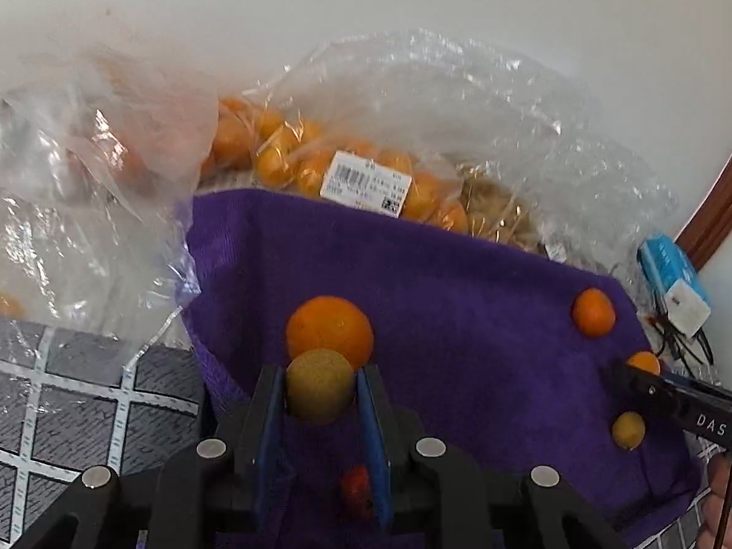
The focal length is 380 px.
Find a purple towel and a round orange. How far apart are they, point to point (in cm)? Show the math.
Purple towel: pixel (449, 320), depth ≈ 22.0 cm
Round orange: pixel (332, 329), depth ≈ 15.9 cm
Offset across the image ≈ 7.3 cm
Depth offset = 22.0 − 15.9 = 6.1 cm
Distance = √(offset across the image² + depth offset²) = √(7.3² + 6.1²) = 9.5 cm
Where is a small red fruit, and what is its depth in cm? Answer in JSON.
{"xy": [356, 491], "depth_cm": 12.4}
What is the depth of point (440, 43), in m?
0.222
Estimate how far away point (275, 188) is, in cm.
26.1
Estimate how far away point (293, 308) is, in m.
0.191
